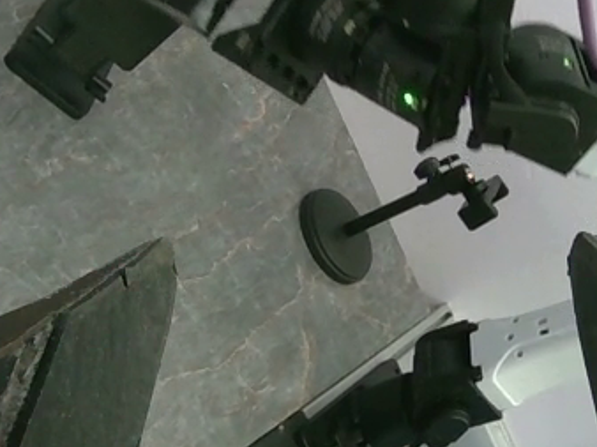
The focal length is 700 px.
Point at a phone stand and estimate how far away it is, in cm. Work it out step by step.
Location: (336, 234)
Opposite edges: (308, 248), (472, 175)
Apparent size = sqrt((472 - 308)^2 + (248 - 175)^2) = 180 px
Real size ≈ 18.7 cm
Depth = focal length * real size / apparent size = 700 * 18.7 / 180 = 72.7 cm
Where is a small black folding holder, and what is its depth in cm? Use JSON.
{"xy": [92, 27], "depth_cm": 49.9}
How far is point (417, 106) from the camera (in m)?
0.388
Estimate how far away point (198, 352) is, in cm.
53.4
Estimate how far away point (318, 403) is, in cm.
63.0
